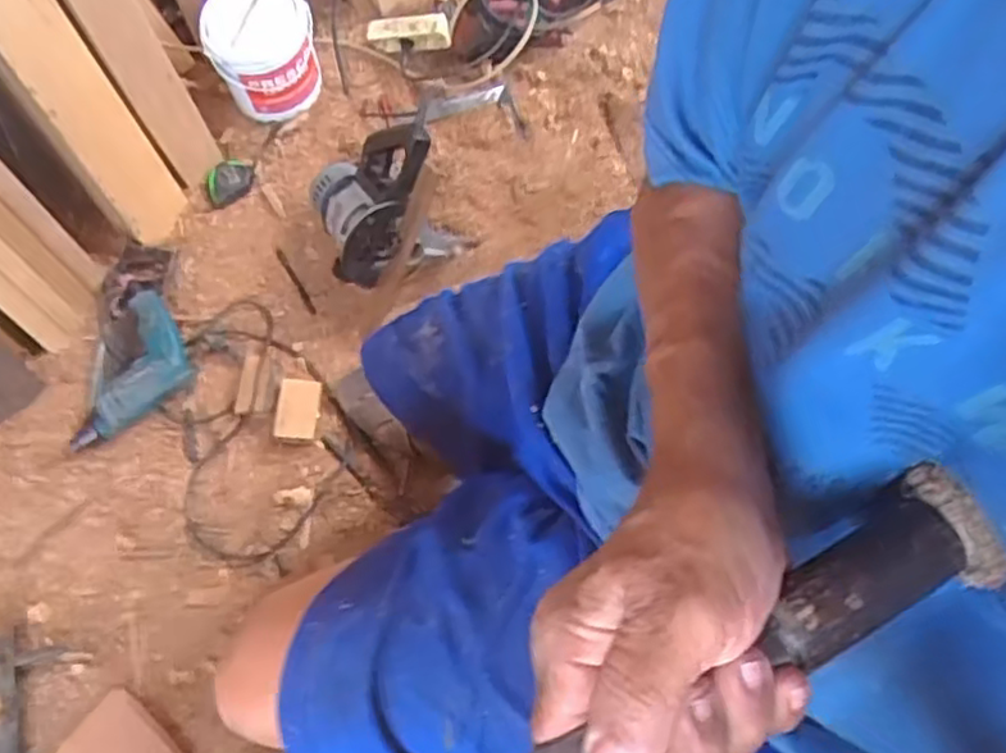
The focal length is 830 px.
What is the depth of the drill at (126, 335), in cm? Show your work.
Opposite edges: (135, 242), (95, 447)
Actual span ≈ 32.7 cm
Span in pixels = √((135 - 95)² + (447 - 242)²) = 209 px
Depth = focal length · actual span / span in pixels = 830 · 32.7 / 209 = 129.9 cm
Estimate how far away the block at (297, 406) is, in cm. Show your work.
Opposite edges: (297, 377), (297, 442)
Actual span ≈ 10.1 cm
Span in pixels = 442 - 377 = 65 px
Depth = focal length · actual span / span in pixels = 830 · 10.1 / 65 = 129.0 cm
